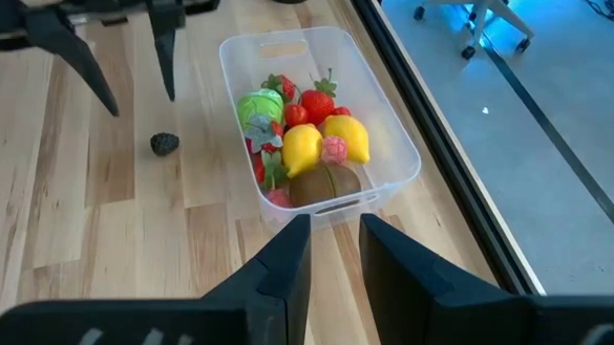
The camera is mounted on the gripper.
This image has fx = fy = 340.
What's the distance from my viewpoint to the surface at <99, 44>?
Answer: 1.4 ft.
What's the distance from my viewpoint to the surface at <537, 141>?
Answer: 5.2 ft.
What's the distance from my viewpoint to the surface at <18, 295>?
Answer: 0.9 ft.
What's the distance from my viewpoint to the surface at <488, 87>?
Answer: 5.7 ft.
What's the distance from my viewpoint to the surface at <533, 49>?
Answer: 6.4 ft.
